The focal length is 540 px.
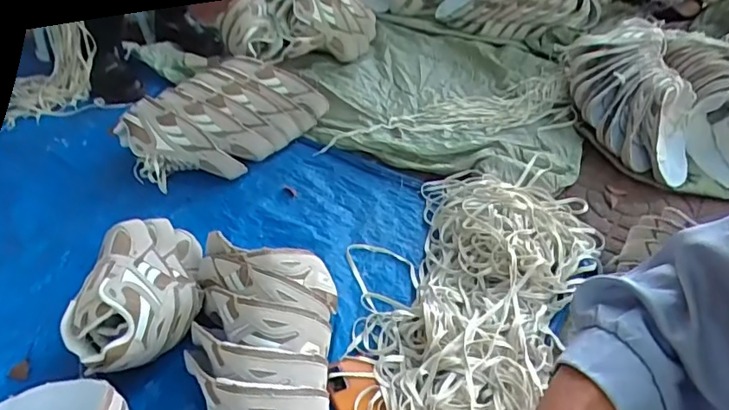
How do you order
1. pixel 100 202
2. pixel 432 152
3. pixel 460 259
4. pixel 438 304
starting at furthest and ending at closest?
1. pixel 432 152
2. pixel 100 202
3. pixel 460 259
4. pixel 438 304

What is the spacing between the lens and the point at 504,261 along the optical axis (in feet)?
2.94

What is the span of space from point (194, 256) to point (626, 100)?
99.3cm

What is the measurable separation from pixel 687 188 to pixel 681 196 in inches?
1.23

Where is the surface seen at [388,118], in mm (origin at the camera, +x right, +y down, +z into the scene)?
(56, -205, 1285)

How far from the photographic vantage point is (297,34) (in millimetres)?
1382

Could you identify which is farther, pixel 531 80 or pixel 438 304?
pixel 531 80

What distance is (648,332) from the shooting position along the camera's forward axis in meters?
0.32

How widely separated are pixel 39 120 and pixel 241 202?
0.60m

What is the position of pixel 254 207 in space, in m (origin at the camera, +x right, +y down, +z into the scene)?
(-0.217, 0.004, 1.079)

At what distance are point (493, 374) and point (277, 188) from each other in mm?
580

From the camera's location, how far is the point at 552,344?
0.82 meters

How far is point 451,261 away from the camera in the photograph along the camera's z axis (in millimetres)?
945

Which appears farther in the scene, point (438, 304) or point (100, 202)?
point (100, 202)

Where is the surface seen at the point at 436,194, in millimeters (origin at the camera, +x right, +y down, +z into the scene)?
(148, -22, 1112)

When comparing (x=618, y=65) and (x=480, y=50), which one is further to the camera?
(x=480, y=50)

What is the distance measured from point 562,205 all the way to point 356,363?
556 millimetres

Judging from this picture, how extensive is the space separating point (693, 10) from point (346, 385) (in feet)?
5.49

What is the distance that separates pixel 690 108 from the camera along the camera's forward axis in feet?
4.04

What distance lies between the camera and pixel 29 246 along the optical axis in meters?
0.99

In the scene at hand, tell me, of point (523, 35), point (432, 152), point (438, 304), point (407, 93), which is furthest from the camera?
point (523, 35)

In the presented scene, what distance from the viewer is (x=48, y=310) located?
871mm

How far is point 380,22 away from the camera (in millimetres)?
1524
